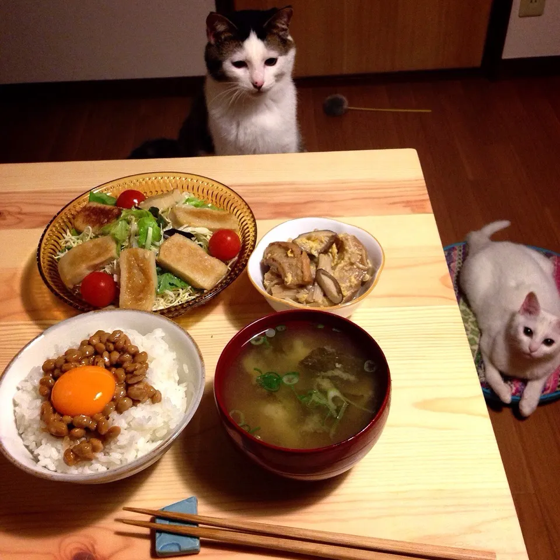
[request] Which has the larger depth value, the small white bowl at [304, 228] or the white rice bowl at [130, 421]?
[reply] The small white bowl.
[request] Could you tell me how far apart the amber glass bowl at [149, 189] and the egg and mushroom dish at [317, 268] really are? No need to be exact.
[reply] 8 inches.
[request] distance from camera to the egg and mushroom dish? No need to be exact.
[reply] 25 inches.
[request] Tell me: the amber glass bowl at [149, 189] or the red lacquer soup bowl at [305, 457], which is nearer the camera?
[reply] The red lacquer soup bowl.
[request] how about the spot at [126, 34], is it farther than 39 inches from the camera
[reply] Yes.
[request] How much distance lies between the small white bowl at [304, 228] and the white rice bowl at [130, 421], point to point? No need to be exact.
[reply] 9 inches.
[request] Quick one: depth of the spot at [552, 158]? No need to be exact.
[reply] 54 inches.
